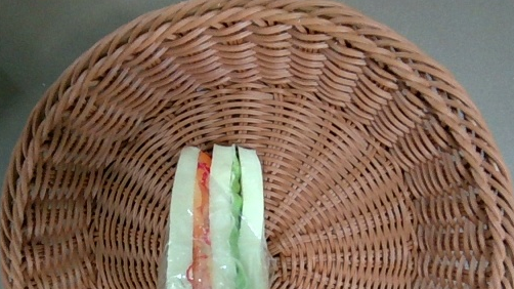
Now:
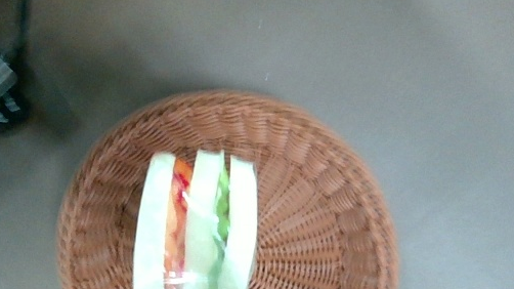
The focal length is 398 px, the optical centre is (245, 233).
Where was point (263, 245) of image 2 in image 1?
[302, 230]
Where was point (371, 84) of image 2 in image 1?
out of view
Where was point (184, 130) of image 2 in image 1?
[165, 69]
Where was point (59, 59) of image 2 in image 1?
out of view
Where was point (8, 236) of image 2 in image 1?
out of view
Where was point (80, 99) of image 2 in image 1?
[10, 53]
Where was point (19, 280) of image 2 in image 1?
out of view
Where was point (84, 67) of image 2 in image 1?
[8, 2]
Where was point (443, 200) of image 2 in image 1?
out of view
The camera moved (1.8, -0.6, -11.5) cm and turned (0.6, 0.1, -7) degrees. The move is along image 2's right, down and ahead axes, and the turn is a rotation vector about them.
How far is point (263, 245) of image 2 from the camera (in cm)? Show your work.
In image 1: (302, 230)
Lens distortion: small
With the camera's turn undone = (302, 230) rotated by (-0.6, -0.1, 7) degrees = (301, 241)
Shift in x = 301 − 263 = 38 px
Pixels from centre = 301 − 245 = 56 px
Depth = (focal length × move right − pixels from centre × move ahead) / shift = (398 × 1.8 − 56 × (-11.5)) / 38 = (716.4 − (-644)) / 38 = 1360.4 / 38 = 35.8 cm
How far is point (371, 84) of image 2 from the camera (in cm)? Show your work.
In image 1: out of view, so can't triangulate
Depth by eye ≈ 34.0 cm
